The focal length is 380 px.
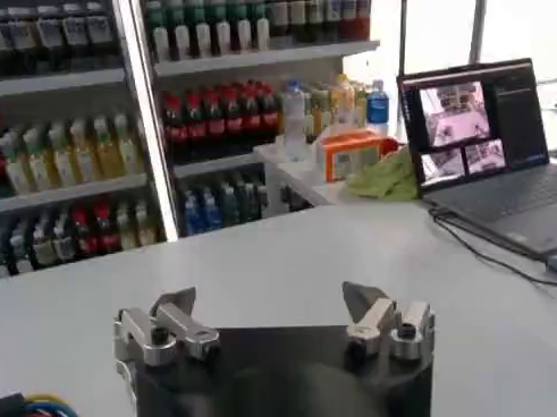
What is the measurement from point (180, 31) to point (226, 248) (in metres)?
0.957

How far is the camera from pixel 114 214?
4.615ft

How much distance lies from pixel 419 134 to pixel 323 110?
0.798 m

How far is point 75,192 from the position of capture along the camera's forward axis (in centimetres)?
126.0

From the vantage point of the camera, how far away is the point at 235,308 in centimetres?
48.6

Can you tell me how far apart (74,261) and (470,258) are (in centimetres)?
130.1

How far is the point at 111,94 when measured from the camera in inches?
60.42

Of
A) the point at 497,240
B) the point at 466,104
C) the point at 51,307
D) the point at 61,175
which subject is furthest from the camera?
the point at 61,175

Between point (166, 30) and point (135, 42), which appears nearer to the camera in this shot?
point (135, 42)

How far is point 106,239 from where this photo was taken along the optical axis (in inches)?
53.05

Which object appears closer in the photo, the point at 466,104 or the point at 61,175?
the point at 466,104

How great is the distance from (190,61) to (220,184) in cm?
49.5

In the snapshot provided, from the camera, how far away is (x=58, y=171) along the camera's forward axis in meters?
1.245

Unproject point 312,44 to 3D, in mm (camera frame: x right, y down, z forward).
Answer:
(128, -624, 1446)

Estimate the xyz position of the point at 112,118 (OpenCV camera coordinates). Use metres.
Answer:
(-0.594, -0.322, 1.319)

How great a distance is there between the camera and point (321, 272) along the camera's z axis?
55.1 cm

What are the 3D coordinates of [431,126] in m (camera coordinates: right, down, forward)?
(0.308, -0.165, 0.772)

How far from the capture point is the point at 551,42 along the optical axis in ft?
8.332

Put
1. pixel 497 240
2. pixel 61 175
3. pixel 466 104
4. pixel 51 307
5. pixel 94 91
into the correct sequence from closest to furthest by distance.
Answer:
1. pixel 51 307
2. pixel 497 240
3. pixel 466 104
4. pixel 61 175
5. pixel 94 91

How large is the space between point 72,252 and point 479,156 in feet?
4.310

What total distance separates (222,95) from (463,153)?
92.9 cm

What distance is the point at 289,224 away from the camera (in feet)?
2.311
